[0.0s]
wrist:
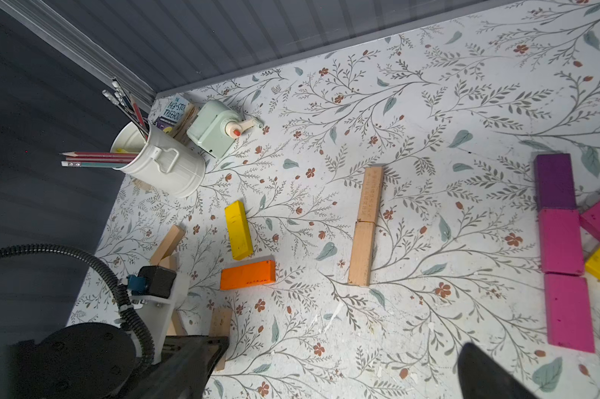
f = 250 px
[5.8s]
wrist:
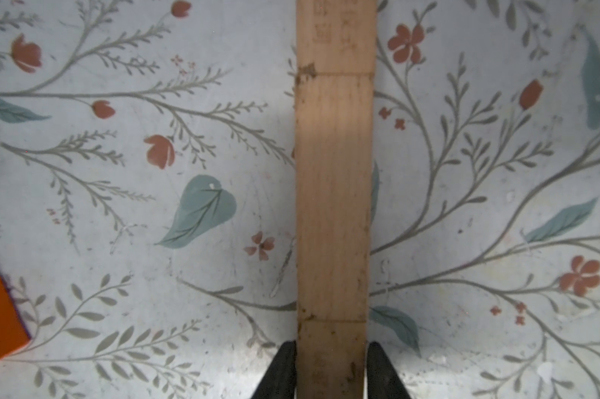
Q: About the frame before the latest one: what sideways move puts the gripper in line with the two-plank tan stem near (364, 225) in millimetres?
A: Right: 38 millimetres.
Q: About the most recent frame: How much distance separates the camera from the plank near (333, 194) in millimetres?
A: 82 millimetres.
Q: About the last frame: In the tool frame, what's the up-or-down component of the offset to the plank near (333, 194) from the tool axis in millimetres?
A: Up: 56 millimetres.
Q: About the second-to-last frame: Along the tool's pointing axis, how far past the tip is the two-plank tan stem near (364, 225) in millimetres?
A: 226 millimetres.
